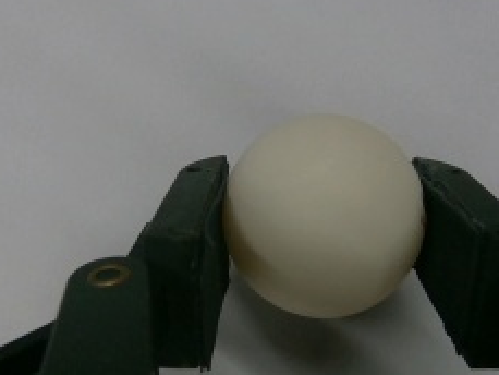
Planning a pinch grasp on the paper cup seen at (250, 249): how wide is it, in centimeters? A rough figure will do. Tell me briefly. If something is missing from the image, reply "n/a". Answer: n/a
